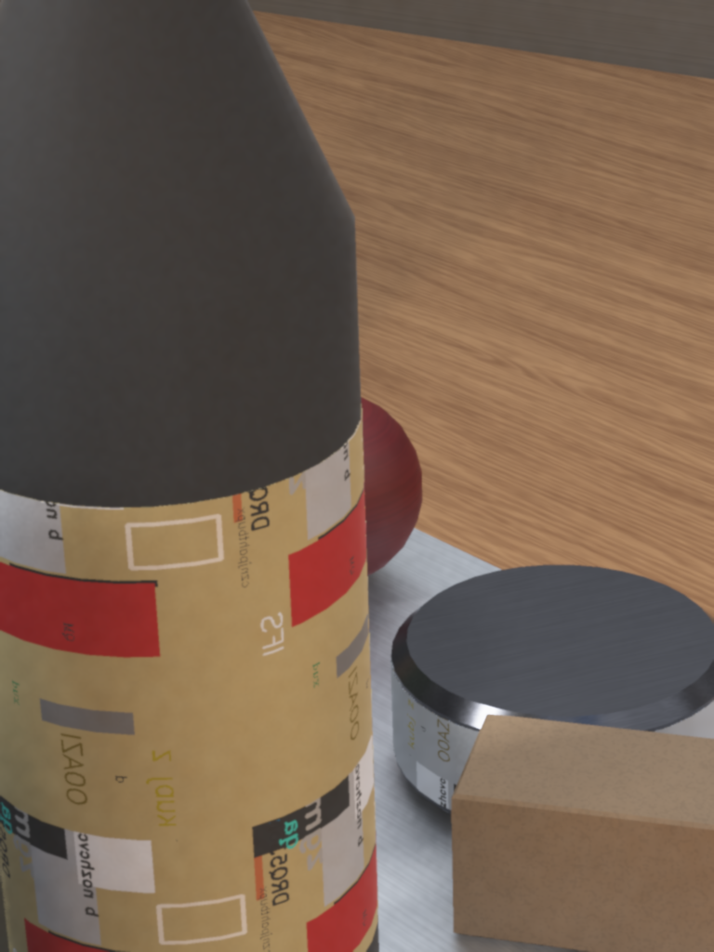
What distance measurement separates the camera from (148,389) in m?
0.384

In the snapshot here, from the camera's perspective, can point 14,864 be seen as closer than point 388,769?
Yes

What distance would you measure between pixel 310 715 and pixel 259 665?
18 millimetres

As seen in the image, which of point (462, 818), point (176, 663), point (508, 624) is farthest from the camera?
point (508, 624)

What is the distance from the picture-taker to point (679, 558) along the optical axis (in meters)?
2.449

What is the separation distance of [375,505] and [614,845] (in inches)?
6.73

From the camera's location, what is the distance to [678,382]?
2.869 metres

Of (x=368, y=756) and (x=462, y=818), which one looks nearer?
(x=368, y=756)

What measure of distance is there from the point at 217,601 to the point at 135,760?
3.4 centimetres

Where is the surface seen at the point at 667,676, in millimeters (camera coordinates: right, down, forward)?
(75, 48, 564)

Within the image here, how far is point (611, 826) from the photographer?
508 mm

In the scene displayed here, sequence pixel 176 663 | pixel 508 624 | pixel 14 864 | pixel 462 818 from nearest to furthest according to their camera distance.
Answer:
pixel 176 663 < pixel 14 864 < pixel 462 818 < pixel 508 624

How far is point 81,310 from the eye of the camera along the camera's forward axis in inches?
14.90

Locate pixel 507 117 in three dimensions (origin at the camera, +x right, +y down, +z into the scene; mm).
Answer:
(249, -595, 3900)

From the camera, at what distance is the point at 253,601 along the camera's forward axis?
40.6 cm

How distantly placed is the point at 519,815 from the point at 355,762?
0.083 m

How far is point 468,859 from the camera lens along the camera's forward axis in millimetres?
521

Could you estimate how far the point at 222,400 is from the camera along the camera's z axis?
1.273 feet

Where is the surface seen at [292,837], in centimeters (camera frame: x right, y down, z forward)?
(-1.2, 6.6, 43.0)

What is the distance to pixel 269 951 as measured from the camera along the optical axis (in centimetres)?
43.7

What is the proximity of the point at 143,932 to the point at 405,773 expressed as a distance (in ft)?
0.527

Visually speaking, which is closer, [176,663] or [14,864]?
[176,663]

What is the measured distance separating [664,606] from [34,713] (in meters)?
0.223
